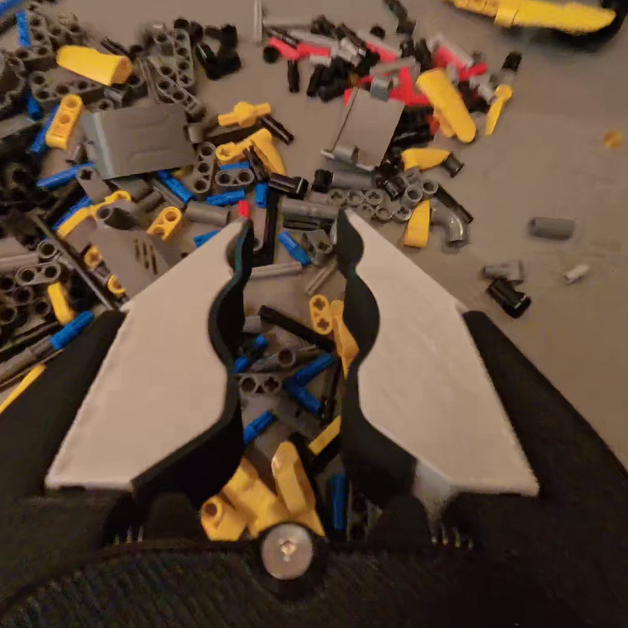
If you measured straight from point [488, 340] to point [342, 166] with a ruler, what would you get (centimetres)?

12.2 cm

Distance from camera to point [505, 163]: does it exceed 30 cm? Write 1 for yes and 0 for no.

0

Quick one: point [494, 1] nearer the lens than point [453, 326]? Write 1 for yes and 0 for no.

0

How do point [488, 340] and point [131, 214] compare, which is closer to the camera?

point [488, 340]

